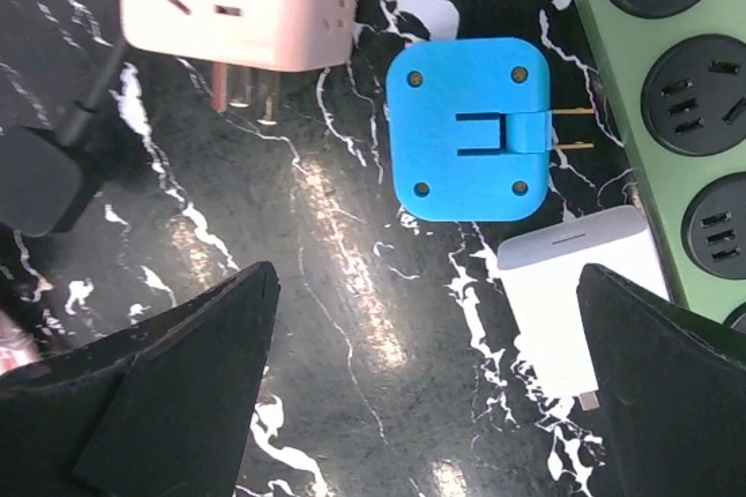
gripper advance needed to reach the blue adapter:
0.058 metres
fingertip-to-black plug at (47, 178) distance:
0.151 metres
left/right shift for the blue adapter:
right: 0.016 metres
